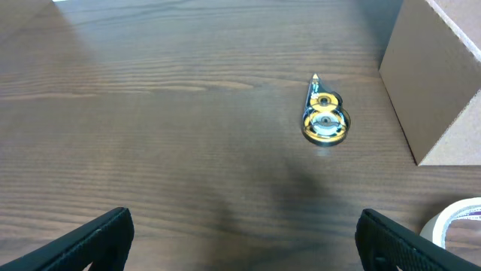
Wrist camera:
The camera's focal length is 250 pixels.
Input: Along the gripper's forward direction, how far do the fingertips have left to the tape roll near (464, 209)?
a) 12 mm
b) 20 mm
c) 58 mm
d) 34 mm
Output: c)
Input: Side of the tape roll near (464, 209) with respect to the end effector: left or right?
a) right
b) left
Output: a)
